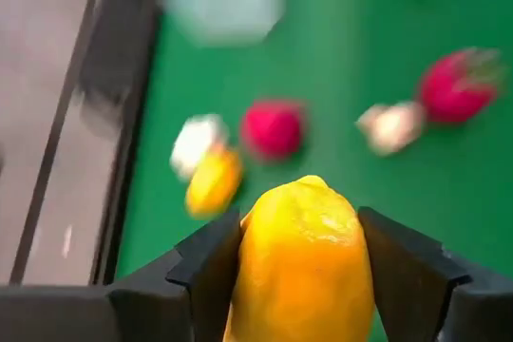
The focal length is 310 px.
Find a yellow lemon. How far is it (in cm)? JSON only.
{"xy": [303, 299], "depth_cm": 8.1}
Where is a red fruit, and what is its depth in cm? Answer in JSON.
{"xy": [462, 80], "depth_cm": 29.1}
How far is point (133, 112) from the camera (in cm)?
42.9
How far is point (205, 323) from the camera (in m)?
0.069
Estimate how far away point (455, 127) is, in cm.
34.0
